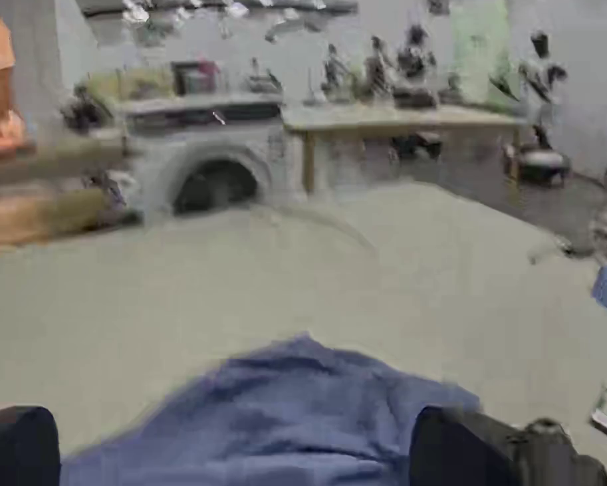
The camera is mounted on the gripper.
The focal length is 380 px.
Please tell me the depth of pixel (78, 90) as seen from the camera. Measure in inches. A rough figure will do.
85in
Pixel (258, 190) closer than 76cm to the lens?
no
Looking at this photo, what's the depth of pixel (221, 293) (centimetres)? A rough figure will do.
62cm
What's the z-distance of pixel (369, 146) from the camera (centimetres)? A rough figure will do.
500cm
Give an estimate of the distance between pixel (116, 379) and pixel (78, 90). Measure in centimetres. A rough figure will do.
249cm
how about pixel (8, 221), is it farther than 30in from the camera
yes
